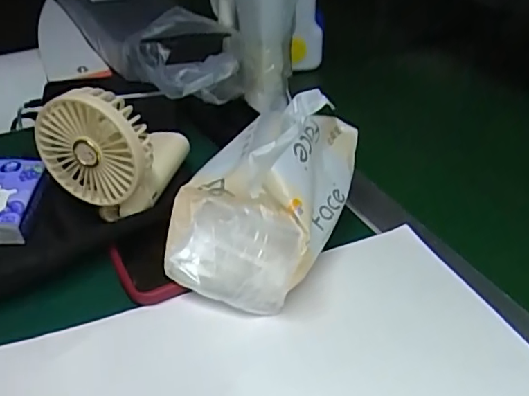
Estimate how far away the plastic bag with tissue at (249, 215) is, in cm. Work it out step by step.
Edge pixels: (322, 93), (190, 290)
Physical span ≈ 17.9 cm
Span in the image = sqrt((322 - 190)^2 + (290 - 93)^2) = 237 px
Focal length ≈ 530 px
Distance = focal length * physical span / span in the image = 530 * 17.9 / 237 = 40.0 cm
